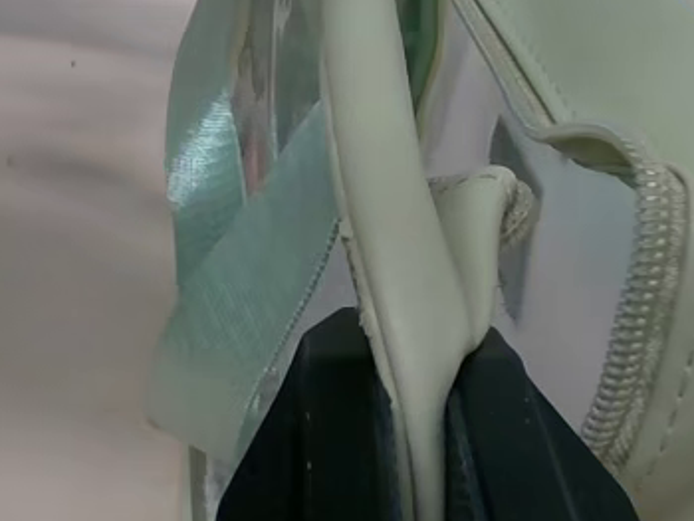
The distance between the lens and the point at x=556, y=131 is 4in.
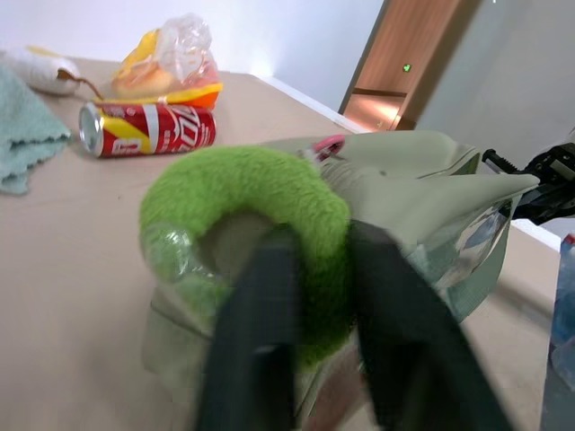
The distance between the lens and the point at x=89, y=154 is 14in.
